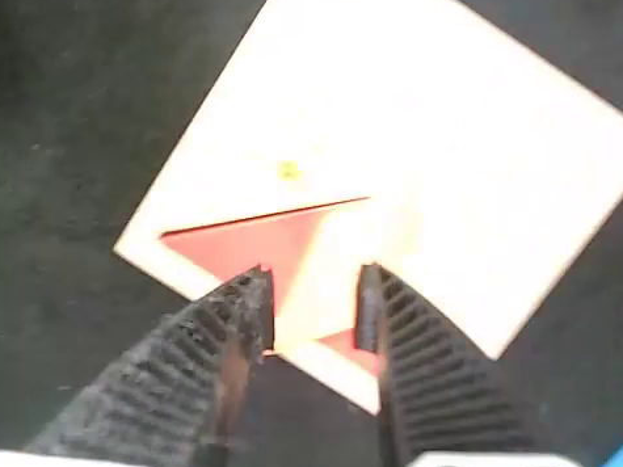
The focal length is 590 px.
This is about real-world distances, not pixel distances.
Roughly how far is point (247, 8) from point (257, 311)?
106mm

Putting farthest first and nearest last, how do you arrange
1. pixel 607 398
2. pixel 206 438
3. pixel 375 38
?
pixel 607 398 > pixel 375 38 > pixel 206 438

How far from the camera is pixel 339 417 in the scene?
0.700 ft

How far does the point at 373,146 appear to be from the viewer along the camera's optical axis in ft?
0.62

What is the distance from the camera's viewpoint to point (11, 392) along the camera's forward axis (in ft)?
0.70

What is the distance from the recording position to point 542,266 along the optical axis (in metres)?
0.20

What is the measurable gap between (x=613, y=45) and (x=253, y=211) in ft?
0.41

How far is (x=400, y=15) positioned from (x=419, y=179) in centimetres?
5.1

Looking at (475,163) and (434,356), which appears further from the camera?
(475,163)

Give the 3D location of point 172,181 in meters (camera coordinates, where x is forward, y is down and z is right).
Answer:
(0.192, -0.017, -0.045)

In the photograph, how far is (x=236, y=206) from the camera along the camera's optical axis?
19.4 cm

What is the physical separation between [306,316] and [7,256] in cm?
10.3

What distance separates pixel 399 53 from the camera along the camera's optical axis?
18.3 centimetres

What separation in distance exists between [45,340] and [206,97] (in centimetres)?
10.2

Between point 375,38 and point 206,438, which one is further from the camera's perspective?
point 375,38

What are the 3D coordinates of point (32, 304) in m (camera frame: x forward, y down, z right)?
(0.207, 0.024, -0.096)

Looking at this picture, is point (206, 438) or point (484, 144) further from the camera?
point (484, 144)

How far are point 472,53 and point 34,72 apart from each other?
139 mm

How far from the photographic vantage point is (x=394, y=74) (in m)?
0.18

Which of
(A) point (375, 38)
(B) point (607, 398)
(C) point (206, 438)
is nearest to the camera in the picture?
(C) point (206, 438)

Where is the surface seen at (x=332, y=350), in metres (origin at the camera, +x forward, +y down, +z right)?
(0.205, 0.040, 0.007)

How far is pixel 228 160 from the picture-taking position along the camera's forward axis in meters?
0.19

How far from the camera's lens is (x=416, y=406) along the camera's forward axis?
0.09 meters
